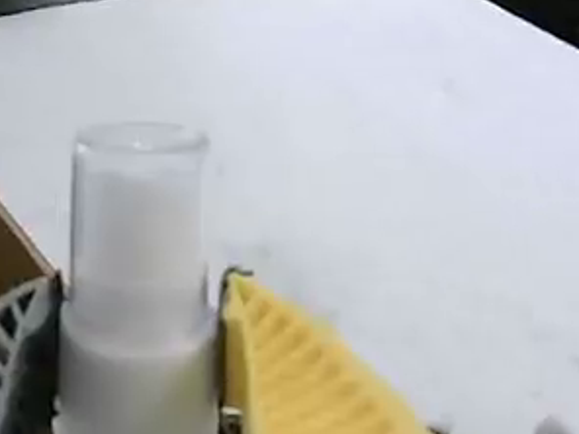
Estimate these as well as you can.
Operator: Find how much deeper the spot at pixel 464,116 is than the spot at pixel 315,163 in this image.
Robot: Approximately 79 millimeters.
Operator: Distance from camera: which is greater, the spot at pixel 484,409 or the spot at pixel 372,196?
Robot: The spot at pixel 372,196.
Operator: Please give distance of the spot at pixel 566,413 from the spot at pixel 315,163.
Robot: Approximately 175 millimeters.
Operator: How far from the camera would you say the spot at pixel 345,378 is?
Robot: Approximately 106 millimeters.
